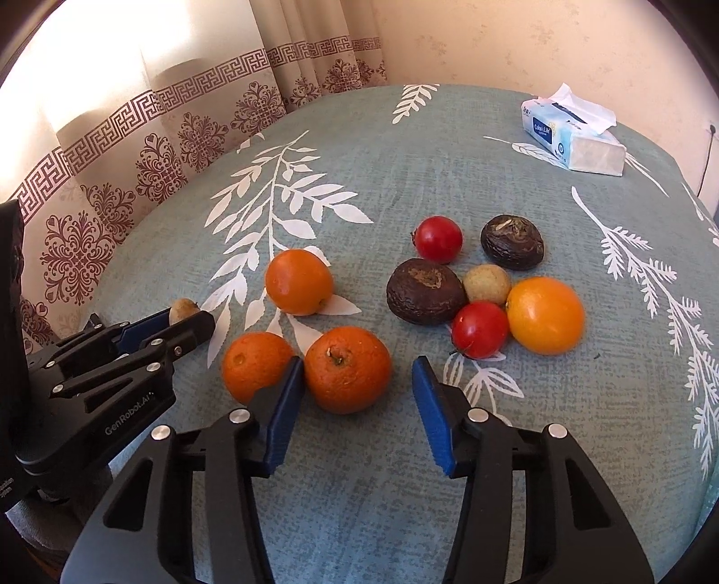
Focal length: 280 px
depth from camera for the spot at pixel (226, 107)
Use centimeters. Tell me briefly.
41.6 centimetres from the camera.

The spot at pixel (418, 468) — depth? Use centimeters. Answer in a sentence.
That's 9.8 centimetres.

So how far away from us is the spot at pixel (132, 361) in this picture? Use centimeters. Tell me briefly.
About 9.0 centimetres from the camera.

